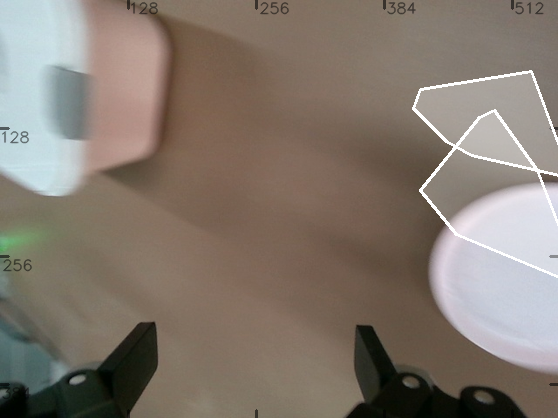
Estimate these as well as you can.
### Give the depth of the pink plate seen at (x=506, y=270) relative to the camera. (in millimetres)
~334 millimetres.

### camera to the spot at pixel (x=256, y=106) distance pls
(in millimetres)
~405 millimetres.

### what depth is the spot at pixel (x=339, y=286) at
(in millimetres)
~422 millimetres.

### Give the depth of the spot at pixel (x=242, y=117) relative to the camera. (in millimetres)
~416 millimetres.

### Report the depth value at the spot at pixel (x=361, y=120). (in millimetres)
~357 millimetres.

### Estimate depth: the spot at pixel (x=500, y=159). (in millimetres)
~312 millimetres.

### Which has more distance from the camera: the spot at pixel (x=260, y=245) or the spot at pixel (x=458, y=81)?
The spot at pixel (x=260, y=245).

